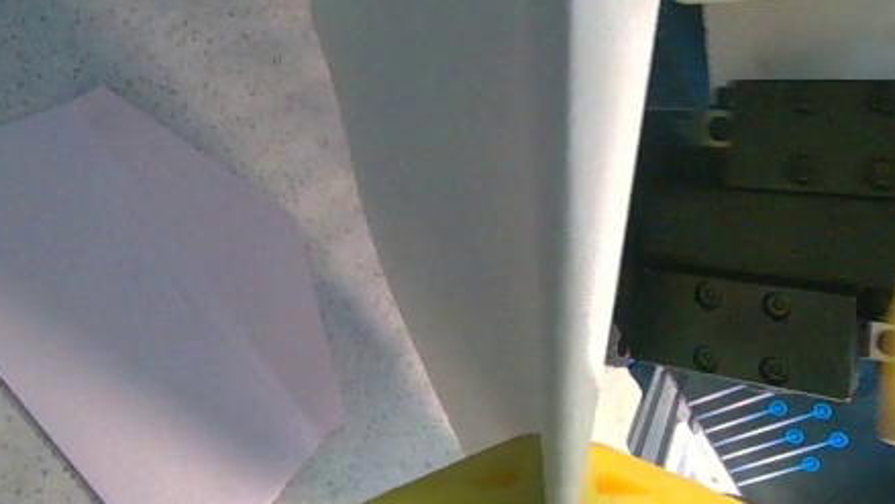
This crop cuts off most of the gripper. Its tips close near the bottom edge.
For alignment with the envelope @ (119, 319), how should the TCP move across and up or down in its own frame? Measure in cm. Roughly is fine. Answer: left 21, down 15
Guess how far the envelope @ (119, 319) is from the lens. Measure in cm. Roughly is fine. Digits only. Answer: 37
